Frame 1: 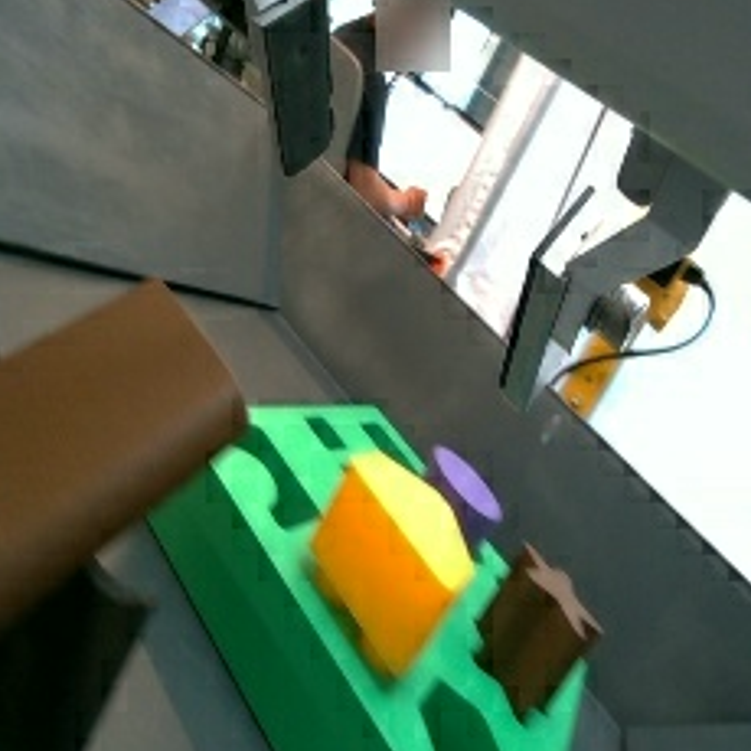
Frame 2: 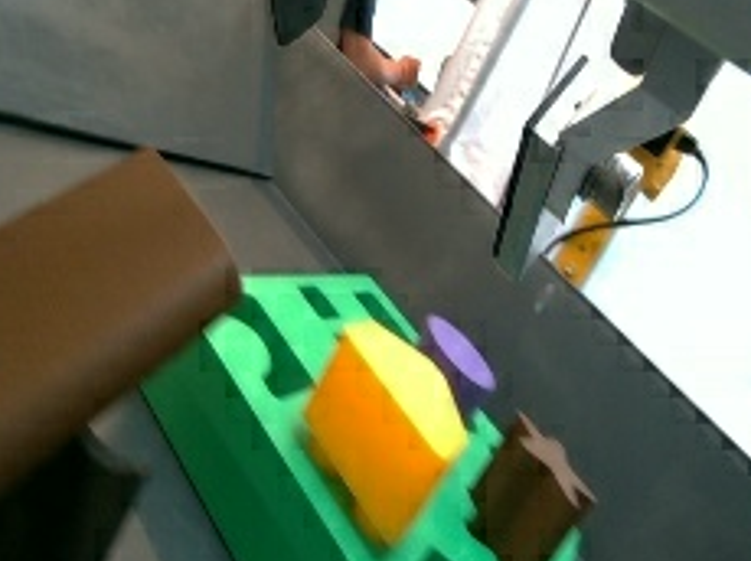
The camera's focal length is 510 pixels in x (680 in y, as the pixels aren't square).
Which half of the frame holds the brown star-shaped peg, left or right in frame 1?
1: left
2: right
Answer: 2
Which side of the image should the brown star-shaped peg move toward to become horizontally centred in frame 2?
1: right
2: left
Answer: 2
